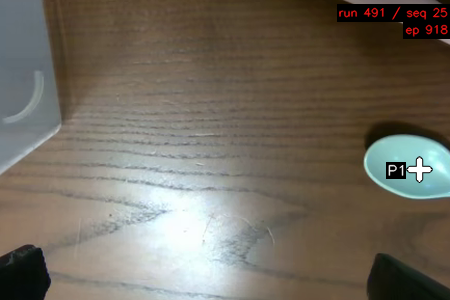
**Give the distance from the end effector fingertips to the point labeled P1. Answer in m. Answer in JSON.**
{"answer_m": 0.144}

